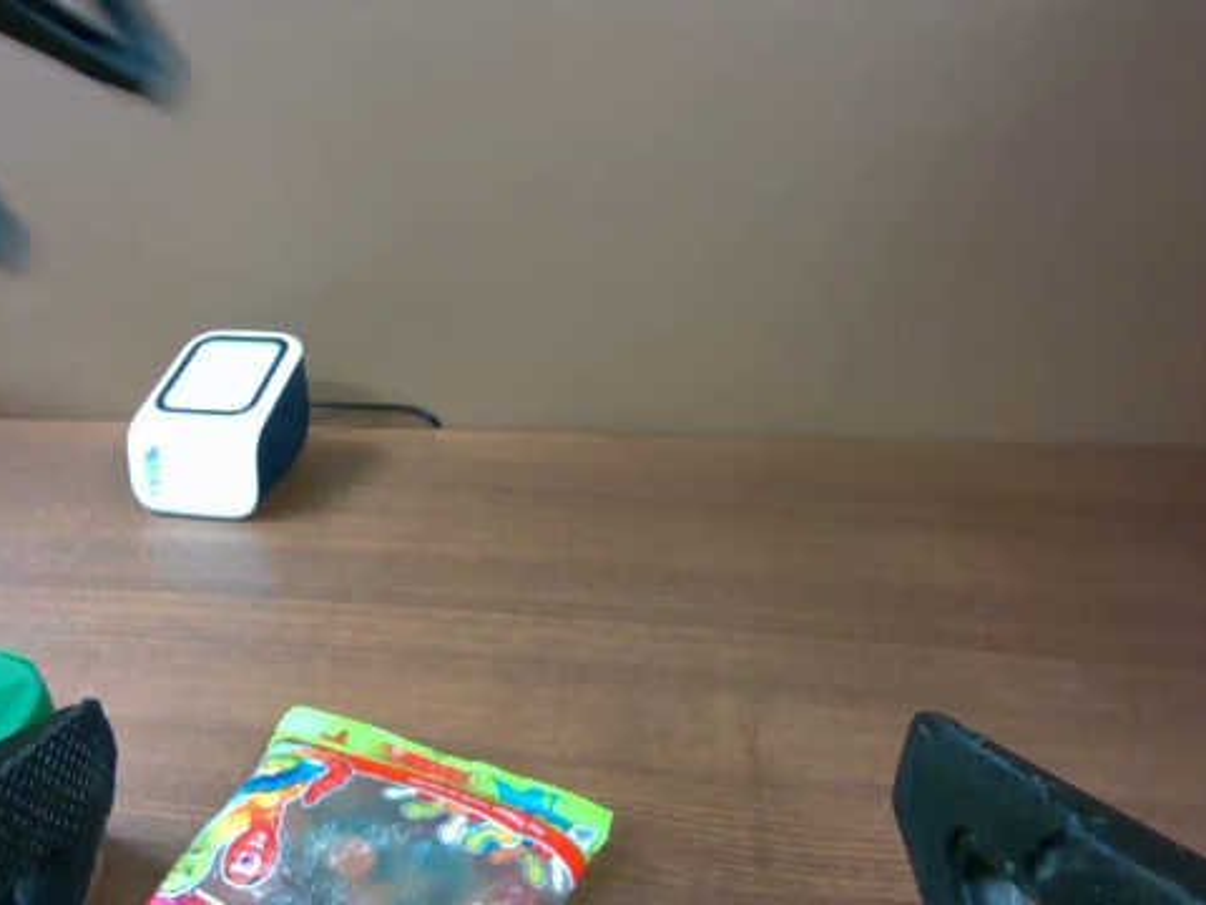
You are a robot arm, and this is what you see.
Ignore everything else; how wide is the white barcode scanner?
(a) 6cm
(b) 11cm
Answer: (b) 11cm
How much distance lies between the Haribo bag at (370, 820) and the white barcode scanner at (224, 416), point to point?
(a) 67cm
(b) 31cm
Answer: (b) 31cm
